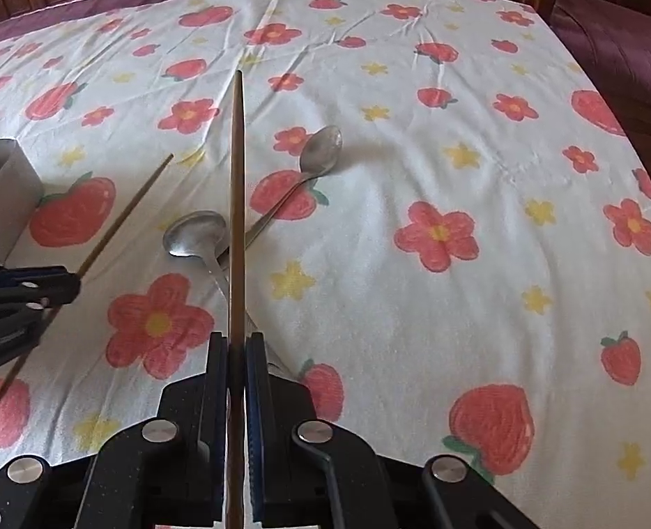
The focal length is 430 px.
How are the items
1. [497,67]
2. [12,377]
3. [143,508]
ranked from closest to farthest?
[143,508], [12,377], [497,67]

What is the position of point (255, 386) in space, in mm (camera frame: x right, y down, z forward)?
(-16, 29, 97)

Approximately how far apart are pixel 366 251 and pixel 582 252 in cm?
15.4

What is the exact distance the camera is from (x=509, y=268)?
0.833 ft

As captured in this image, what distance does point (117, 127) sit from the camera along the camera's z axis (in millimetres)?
358

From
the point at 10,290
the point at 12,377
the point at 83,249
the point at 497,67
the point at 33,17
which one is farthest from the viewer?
the point at 33,17

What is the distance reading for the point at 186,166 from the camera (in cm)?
31.7

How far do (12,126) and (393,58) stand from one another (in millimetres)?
441

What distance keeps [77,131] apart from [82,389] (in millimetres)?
278

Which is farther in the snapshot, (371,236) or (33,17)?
(33,17)

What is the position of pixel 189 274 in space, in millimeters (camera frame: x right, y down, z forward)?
(-84, 7, 256)

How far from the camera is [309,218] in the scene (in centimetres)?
28.1

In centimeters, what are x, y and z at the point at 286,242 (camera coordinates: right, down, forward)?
(-2.4, -1.4, 27.0)

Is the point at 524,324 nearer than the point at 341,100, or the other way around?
the point at 524,324

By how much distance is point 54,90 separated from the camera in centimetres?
42.5

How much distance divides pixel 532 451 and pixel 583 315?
92mm

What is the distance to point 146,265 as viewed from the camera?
0.261 m

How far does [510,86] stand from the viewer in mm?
379

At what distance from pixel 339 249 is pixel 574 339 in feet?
0.518

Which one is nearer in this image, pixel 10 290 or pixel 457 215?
pixel 10 290

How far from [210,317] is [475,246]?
0.169m

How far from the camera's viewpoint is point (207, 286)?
251 mm

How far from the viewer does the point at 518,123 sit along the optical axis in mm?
342
